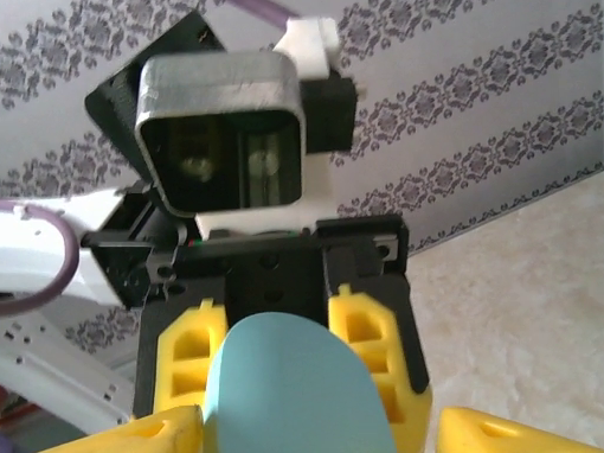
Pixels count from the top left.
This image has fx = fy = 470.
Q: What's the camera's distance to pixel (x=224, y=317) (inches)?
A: The z-distance from the camera to pixel (x=224, y=317) is 6 inches.
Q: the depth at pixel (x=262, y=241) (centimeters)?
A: In this image, the depth of pixel (x=262, y=241) is roughly 16 centimeters.
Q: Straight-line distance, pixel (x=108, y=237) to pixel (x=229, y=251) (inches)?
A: A straight line from pixel (x=108, y=237) to pixel (x=229, y=251) would be 5 inches long.
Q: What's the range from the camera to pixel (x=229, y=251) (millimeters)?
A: The camera sees pixel (x=229, y=251) at a depth of 159 millimeters.
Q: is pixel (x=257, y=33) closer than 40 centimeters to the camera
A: No
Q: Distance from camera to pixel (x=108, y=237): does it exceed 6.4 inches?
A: Yes
